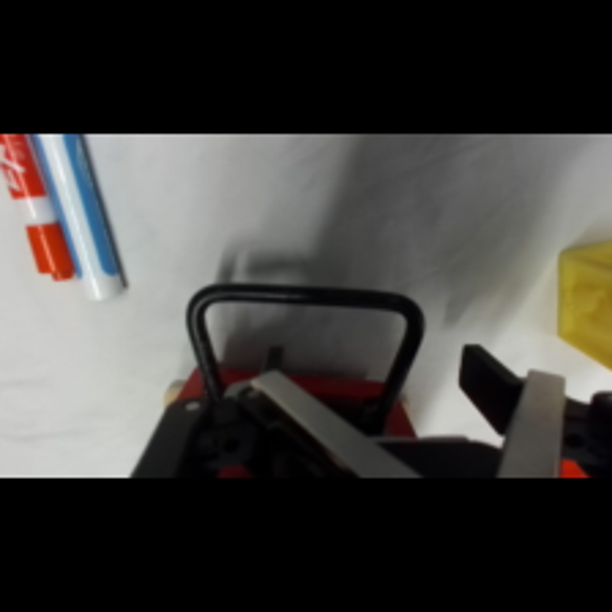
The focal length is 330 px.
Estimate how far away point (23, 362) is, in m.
0.201
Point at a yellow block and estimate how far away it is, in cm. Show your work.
Pixel: (586, 274)
Edges: (586, 247), (586, 353)
Apparent span = 353 - 247 = 106 px
Actual span: about 5.8 cm
Distance from the camera = focal length * actual span / apparent span = 330 * 5.8 / 106 = 18.1 cm
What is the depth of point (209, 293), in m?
0.130
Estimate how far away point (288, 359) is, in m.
0.205
